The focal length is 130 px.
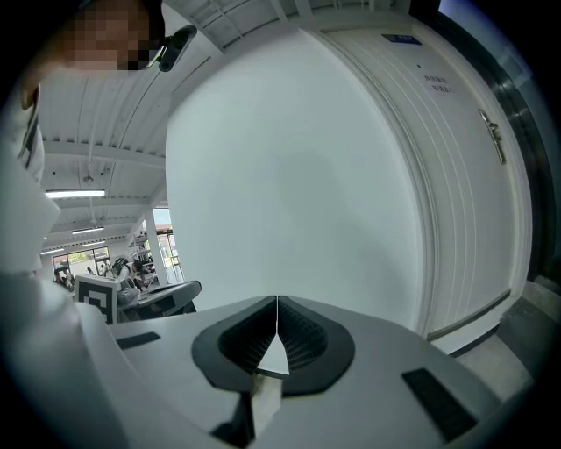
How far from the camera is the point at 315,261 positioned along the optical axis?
1.463 feet

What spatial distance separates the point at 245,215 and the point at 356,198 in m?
0.387

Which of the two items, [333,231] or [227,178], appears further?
[227,178]

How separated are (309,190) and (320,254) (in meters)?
0.217

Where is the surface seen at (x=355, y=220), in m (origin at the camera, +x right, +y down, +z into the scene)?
(0.235, -0.016, 0.387)

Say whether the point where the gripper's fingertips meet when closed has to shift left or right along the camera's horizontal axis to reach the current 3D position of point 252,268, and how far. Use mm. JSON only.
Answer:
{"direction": "left", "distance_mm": 113}

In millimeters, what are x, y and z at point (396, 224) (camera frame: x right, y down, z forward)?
(374, -5, 349)

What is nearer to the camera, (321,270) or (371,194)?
(371,194)

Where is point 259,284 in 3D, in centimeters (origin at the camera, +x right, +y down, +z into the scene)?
(-9.4, 25.1, 53.3)

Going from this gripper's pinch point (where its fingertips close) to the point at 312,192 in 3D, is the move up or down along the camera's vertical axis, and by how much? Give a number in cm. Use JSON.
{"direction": "up", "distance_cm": 15.9}

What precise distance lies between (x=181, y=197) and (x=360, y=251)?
2.755 feet

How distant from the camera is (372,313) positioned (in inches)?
16.30

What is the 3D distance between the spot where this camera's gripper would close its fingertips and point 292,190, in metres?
0.364

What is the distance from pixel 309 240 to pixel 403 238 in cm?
32.4

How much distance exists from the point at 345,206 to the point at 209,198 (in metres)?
0.533

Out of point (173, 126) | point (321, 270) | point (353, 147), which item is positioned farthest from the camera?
point (173, 126)

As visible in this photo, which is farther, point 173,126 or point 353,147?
point 173,126

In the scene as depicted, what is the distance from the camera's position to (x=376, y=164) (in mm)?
338

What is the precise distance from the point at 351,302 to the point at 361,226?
0.294 meters

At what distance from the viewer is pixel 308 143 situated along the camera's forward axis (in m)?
0.385

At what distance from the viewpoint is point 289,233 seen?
454mm

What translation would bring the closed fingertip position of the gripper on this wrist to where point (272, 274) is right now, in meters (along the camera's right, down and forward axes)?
(-0.028, 0.142, 0.398)

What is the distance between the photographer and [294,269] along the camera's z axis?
0.472m

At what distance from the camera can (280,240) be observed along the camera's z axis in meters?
0.468

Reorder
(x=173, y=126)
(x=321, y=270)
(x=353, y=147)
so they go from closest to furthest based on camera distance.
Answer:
1. (x=353, y=147)
2. (x=321, y=270)
3. (x=173, y=126)

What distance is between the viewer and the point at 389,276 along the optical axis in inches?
14.86

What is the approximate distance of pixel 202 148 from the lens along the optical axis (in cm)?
50.2
